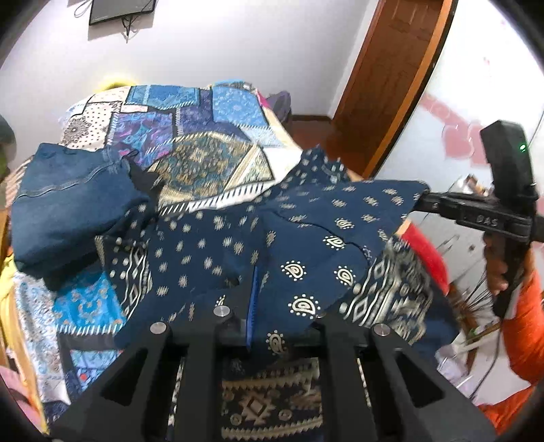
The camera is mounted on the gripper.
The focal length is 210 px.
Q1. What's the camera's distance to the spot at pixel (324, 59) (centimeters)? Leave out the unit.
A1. 150.7

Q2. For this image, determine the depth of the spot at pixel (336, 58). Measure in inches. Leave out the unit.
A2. 60.8

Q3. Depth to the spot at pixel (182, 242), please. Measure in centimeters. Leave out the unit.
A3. 24.0

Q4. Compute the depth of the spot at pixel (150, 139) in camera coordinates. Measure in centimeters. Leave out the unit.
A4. 38.7

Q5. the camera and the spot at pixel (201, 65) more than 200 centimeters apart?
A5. no

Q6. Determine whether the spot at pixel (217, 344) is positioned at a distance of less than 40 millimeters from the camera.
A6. no

